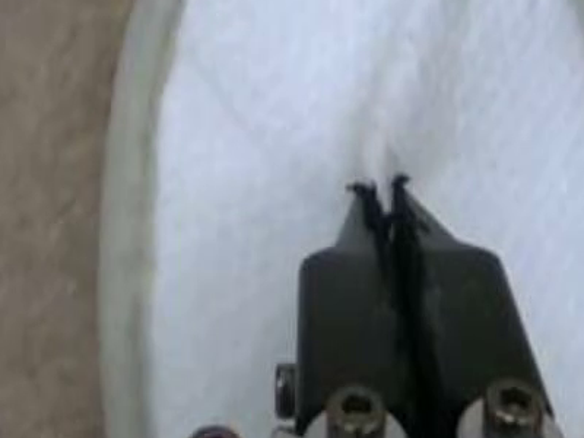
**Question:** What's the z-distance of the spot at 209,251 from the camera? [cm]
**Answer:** 14.0

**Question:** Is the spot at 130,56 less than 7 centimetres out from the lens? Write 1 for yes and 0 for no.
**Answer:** 0

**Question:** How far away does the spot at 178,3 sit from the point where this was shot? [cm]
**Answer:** 15.0

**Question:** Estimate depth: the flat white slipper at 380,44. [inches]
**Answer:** 5.9

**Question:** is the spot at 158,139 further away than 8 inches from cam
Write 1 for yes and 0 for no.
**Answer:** 0

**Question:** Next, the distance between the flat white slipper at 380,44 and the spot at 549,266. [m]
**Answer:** 0.050

